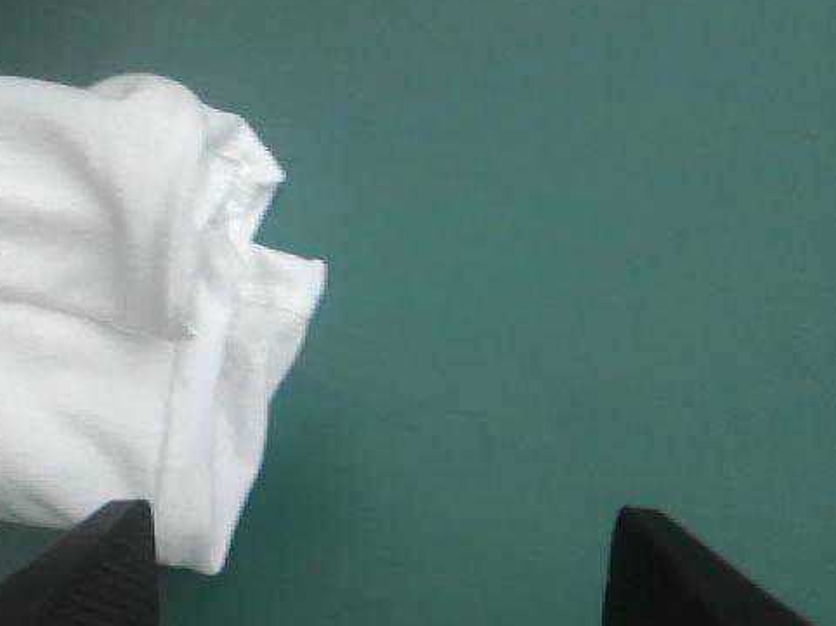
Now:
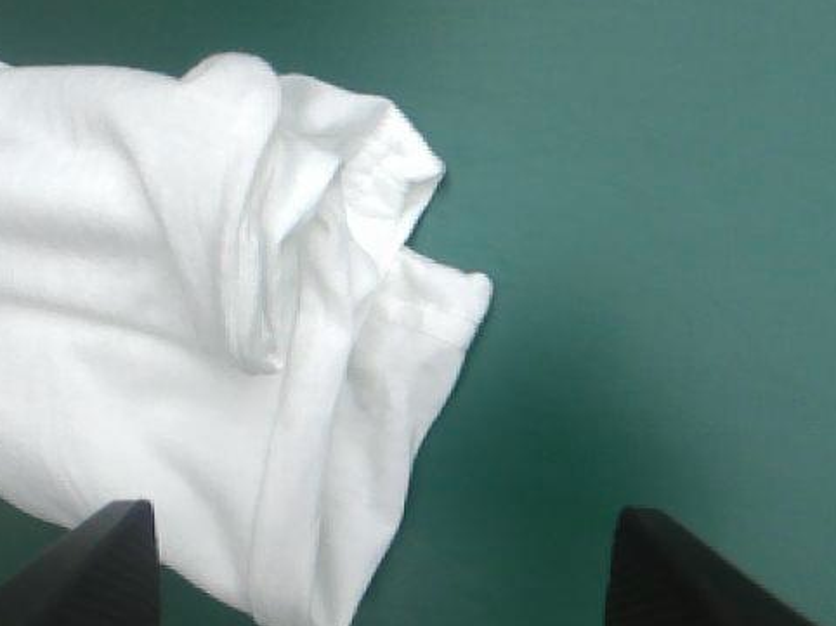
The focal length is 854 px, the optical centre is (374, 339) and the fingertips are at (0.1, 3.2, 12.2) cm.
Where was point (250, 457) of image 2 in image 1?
[152, 415]
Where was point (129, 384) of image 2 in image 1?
[34, 357]
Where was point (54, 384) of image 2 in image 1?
out of view
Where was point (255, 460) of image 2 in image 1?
[157, 417]
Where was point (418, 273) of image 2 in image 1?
[269, 260]
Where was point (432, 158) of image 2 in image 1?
[276, 167]
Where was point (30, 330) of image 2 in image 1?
out of view
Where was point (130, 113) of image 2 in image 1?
[72, 125]
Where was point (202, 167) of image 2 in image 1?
[147, 169]
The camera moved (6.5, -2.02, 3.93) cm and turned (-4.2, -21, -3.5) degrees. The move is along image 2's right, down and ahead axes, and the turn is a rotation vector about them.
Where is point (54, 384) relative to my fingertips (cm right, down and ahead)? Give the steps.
In image 1: out of view, so can't triangulate
Estimated depth ~ 22.2 cm
Right of the camera = (x - centre x) * depth / focal length = (54 - 374) * 22.2 / 854 = -8.3 cm
Down from the camera = (y - centre y) * depth / focal length = (384 - 339) * 22.2 / 854 = 1.2 cm
Offset = (right, down, depth) - fingertips = (-8.3, 1.2, 22.2) - (0.1, 3.2, 12.2) = (-8.4, -2.0, 10.0) cm
Between the fingers? no
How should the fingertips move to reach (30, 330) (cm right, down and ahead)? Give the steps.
In image 1: out of view, so can't triangulate
Estimated depth ~ 22.6 cm
Right of the camera = (x - centre x) * depth / focal length = (30 - 374) * 22.6 / 854 = -9.1 cm
Down from the camera = (y - centre y) * depth / focal length = (330 - 339) * 22.6 / 854 = -0.2 cm
Offset = (right, down, depth) - fingertips = (-9.1, -0.2, 22.6) - (0.1, 3.2, 12.2) = (-9.2, -3.4, 10.4) cm
Between the fingers? no
